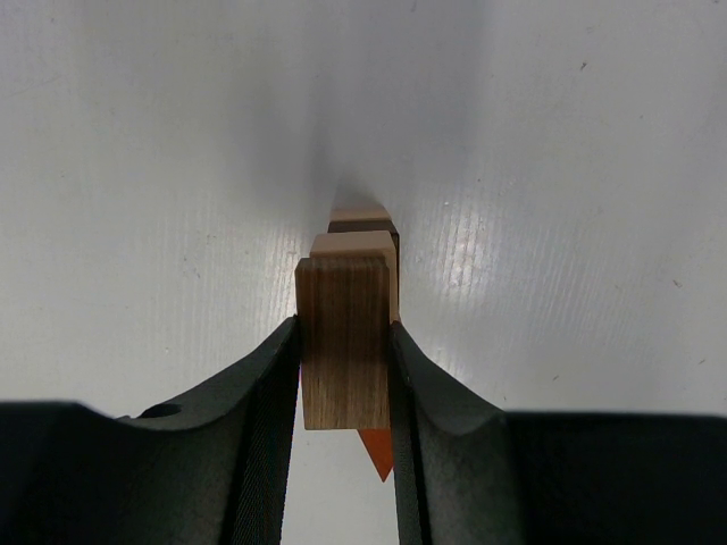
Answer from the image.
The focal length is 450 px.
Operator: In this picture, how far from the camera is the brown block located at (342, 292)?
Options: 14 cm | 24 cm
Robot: 14 cm
